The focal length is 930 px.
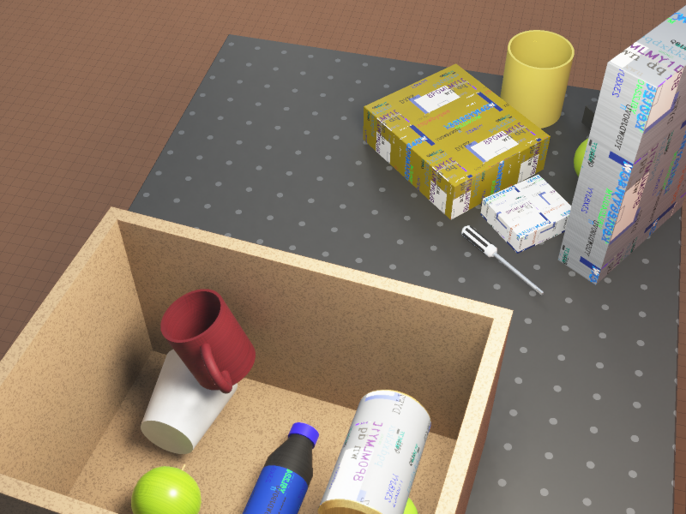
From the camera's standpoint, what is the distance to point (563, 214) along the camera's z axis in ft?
3.820

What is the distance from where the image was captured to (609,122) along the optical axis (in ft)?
3.184

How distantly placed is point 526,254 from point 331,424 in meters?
0.345

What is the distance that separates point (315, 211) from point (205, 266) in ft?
1.075

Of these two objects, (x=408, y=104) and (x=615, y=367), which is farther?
(x=408, y=104)

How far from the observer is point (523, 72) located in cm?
125.5

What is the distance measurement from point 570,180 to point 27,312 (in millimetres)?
1164

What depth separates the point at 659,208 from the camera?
1144 millimetres

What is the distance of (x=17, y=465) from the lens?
83.5cm

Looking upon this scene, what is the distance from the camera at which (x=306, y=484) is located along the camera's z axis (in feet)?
3.011

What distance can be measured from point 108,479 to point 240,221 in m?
0.384

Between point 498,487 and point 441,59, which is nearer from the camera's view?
point 498,487

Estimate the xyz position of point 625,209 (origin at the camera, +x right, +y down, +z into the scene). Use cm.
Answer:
(31.7, -5.3, 104.5)

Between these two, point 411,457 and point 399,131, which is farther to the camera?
point 399,131

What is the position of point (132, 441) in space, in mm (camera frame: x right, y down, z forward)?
(-223, 196, 986)

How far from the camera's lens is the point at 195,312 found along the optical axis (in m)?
0.928

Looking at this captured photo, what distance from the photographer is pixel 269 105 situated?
4.447ft
